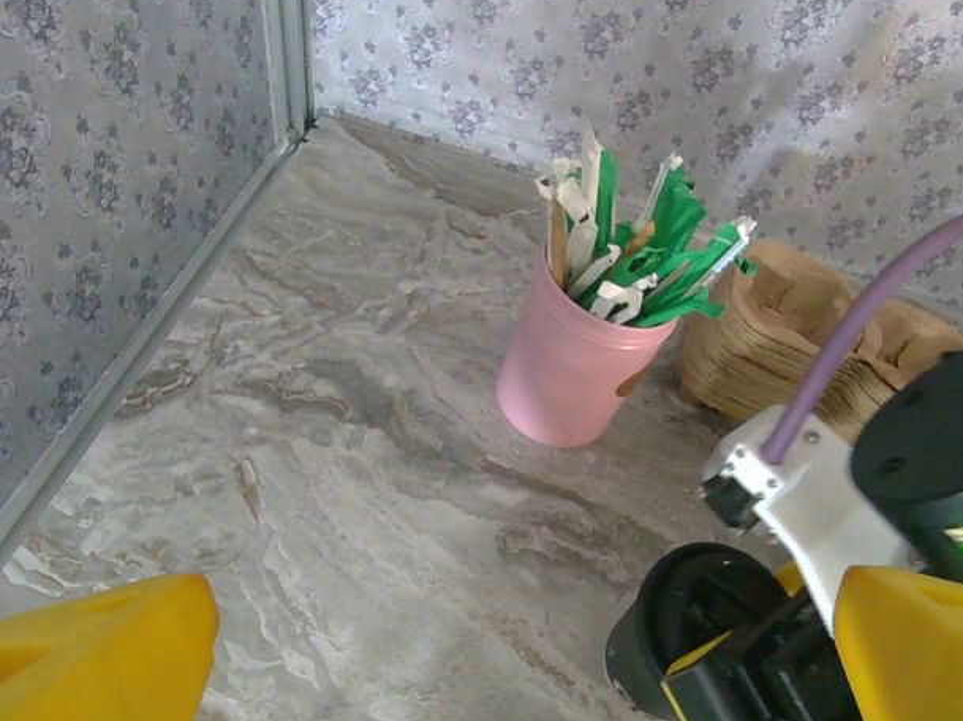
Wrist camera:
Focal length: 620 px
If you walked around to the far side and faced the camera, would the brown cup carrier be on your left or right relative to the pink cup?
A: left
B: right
A
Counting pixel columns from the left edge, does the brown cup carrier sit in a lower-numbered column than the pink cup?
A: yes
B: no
B
